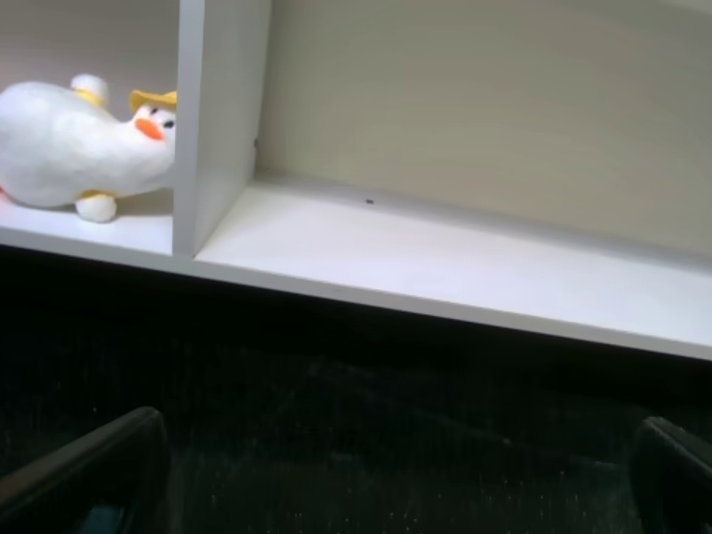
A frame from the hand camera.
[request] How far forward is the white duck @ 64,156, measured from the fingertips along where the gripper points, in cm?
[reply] Approx. 20.3 centimetres
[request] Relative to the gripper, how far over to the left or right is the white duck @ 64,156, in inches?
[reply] 7.9 inches to the left
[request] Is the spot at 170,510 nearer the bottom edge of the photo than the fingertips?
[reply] Yes
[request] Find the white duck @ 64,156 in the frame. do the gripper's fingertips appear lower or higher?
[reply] Lower
